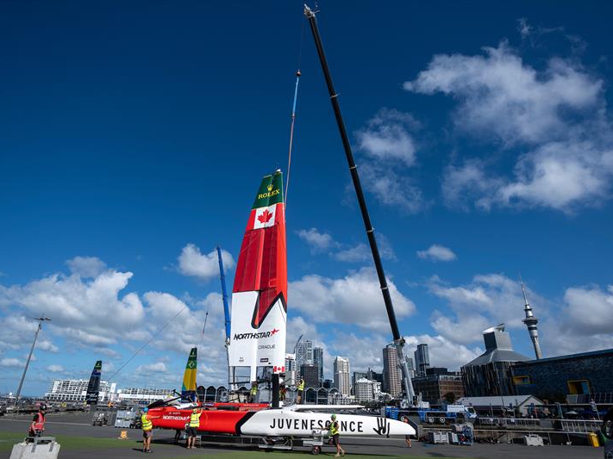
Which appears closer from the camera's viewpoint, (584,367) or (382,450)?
(382,450)

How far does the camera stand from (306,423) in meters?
15.3

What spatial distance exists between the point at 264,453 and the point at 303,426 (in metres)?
1.88

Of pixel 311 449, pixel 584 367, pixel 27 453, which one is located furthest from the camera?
pixel 584 367

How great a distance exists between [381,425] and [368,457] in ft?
7.71

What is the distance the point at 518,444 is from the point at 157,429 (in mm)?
23880

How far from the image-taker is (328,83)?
2730cm

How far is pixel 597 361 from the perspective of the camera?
212 feet

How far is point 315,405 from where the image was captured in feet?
55.2

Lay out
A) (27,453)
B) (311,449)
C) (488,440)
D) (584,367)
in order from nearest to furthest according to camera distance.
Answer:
(27,453), (311,449), (488,440), (584,367)

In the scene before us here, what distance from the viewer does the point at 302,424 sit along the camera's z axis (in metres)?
15.3

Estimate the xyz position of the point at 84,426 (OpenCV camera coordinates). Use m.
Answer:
(-15.37, 13.63, 25.26)

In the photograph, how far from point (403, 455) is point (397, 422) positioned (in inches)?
56.6

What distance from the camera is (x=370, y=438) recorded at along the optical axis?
23.5 metres

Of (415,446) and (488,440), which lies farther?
(488,440)

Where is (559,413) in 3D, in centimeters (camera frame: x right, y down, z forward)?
(2279, 1661, 3361)

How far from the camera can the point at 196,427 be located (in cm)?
1568

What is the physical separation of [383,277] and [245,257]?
42.4 feet

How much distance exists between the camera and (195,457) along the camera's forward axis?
1201cm

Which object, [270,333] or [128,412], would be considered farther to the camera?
[128,412]

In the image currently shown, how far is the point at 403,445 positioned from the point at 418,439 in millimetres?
3822

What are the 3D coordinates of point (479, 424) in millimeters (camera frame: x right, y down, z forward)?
(15444, 17469, 33217)

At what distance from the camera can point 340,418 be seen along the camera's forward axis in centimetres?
1571
